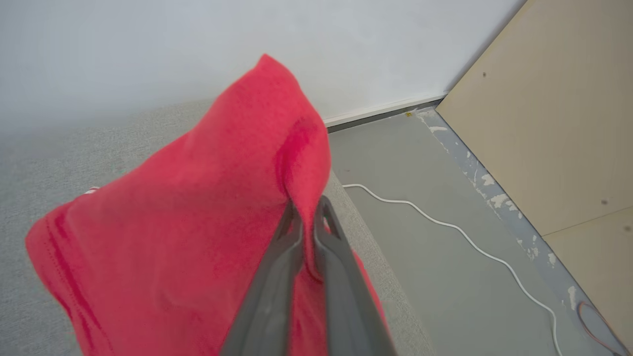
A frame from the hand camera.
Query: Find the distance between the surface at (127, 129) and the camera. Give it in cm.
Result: 29.1 centimeters
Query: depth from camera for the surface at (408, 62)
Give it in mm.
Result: 629 millimeters
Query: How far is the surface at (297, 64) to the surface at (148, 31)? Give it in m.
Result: 0.258 meters
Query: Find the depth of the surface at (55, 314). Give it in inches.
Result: 7.2 inches
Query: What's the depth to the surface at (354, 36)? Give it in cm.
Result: 49.7 centimeters
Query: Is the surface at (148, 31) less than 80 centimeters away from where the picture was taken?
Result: yes
